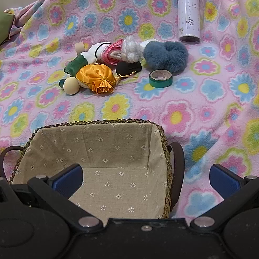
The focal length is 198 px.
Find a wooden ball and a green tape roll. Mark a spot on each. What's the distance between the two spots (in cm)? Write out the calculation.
Wooden ball: pixel (71, 85), depth ~ 40.3 cm
Green tape roll: pixel (160, 78), depth ~ 39.3 cm
Offset across the image ~ 19.1 cm
Depth offset = 40.3 - 39.3 = 1.0 cm
Straight-line distance = sqrt(offset across the image**2 + depth offset**2) = sqrt(19.1**2 + 1.0**2) = 19.1 cm
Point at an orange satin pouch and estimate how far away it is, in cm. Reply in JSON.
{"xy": [96, 78], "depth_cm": 37.3}
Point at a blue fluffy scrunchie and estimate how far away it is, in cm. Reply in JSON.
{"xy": [166, 55], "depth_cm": 40.2}
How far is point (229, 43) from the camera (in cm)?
42.6
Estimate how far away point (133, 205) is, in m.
0.301
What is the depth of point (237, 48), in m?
0.395
